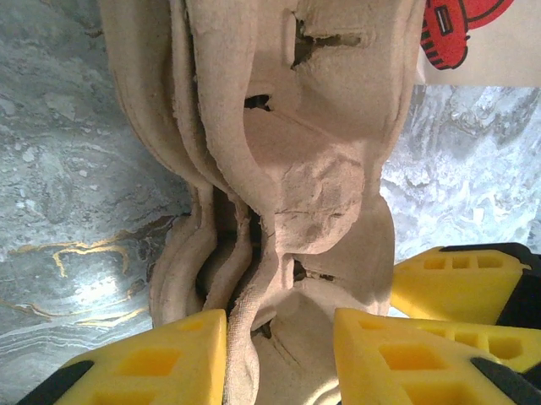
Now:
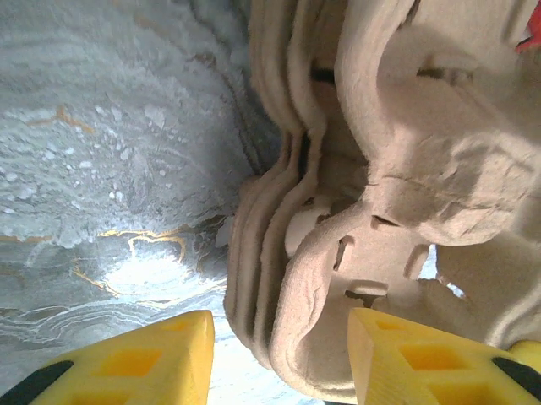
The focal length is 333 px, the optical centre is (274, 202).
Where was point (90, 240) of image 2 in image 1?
[1, 258]
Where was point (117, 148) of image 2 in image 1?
[17, 147]
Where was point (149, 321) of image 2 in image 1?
[96, 342]
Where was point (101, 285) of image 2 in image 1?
[25, 309]
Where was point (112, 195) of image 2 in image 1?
[20, 204]
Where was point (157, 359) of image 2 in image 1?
on the gripper
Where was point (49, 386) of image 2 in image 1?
on the gripper
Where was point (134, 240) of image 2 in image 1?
[61, 254]
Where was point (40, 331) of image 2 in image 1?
out of view
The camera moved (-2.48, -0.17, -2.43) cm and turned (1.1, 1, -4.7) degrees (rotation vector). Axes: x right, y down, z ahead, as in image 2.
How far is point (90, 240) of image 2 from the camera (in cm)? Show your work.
In image 1: (1, 258)
Lens distortion: small
With the camera's turn undone = (1, 258) rotated by (-1.1, -1, 4.7) degrees = (-14, 242)
Parallax in x = -14 - 90 = -104 px
Pixels from centre = -14 - 274 = -288 px
Depth = (focal length * move right - pixels from centre * move ahead) / parallax = (333 * (-2.48) - (-288) * (-2.43)) / (-104) = (-825.84 - 699.84) / (-104) = -1525.68 / (-104) = 14.7 cm
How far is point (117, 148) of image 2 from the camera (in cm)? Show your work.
In image 1: (17, 147)
Lens distortion: small
With the camera's turn undone = (17, 147) rotated by (-1.1, -1, 4.7) degrees = (14, 132)
Parallax in x = 14 - 117 = -103 px
Pixels from centre = 14 - 274 = -260 px
Depth = (focal length * move right - pixels from centre * move ahead) / parallax = (333 * (-2.48) - (-260) * (-2.43)) / (-103) = (-825.84 - 631.8) / (-103) = -1457.64 / (-103) = 14.2 cm
